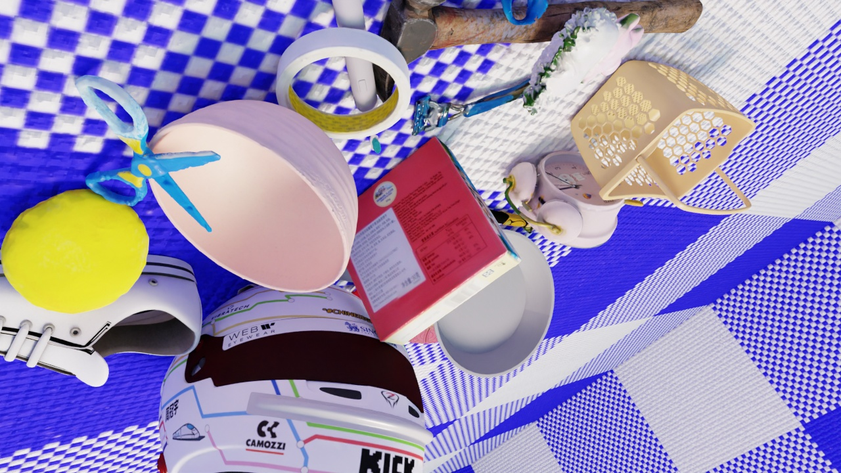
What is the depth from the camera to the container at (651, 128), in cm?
64.9
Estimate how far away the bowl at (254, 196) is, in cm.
43.0
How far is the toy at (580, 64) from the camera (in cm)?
48.5
